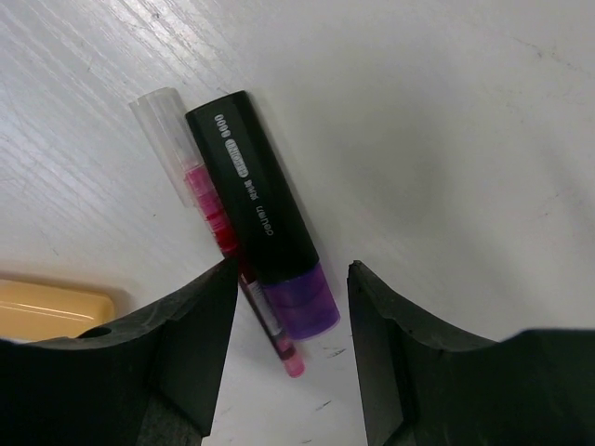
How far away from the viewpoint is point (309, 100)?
13.6cm

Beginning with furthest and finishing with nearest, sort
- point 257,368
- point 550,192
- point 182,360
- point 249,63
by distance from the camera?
point 257,368 → point 550,192 → point 249,63 → point 182,360

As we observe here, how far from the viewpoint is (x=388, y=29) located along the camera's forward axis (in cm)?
13.0

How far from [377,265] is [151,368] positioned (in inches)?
4.58

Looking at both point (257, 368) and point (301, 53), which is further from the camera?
point (257, 368)

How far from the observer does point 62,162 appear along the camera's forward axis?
0.135 m

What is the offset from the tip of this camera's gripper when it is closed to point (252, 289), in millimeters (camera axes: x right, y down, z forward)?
(-17, 10, 5)

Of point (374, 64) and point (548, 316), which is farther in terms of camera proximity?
point (548, 316)

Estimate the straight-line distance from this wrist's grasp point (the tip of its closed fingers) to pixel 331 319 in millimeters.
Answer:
30

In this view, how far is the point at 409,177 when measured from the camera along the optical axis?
15.2 centimetres

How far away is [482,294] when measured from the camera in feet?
0.587

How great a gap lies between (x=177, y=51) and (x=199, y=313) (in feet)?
0.294

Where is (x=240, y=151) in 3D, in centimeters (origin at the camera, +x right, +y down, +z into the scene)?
(-2.3, -2.4, 12.8)

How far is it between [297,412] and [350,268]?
0.347 ft

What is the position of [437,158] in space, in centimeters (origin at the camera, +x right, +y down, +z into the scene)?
(5.4, -2.6, 15.0)

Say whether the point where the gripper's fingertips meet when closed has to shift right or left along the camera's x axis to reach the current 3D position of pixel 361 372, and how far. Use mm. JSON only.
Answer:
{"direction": "right", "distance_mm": 23}

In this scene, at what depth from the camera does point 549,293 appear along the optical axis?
183 millimetres

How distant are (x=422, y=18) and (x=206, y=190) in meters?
0.101

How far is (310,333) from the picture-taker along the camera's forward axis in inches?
6.27

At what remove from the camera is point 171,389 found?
7.8cm

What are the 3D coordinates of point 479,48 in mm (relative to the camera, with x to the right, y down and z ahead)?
(65, -64, 135)

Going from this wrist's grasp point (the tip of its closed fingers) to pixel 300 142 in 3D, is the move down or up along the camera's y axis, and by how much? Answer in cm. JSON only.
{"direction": "up", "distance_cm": 4.9}

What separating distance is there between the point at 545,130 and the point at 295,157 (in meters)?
0.105

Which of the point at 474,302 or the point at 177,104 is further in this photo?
the point at 474,302

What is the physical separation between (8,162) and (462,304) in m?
0.203

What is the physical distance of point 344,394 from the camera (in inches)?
7.67

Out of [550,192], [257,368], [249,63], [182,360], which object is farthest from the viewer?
[257,368]
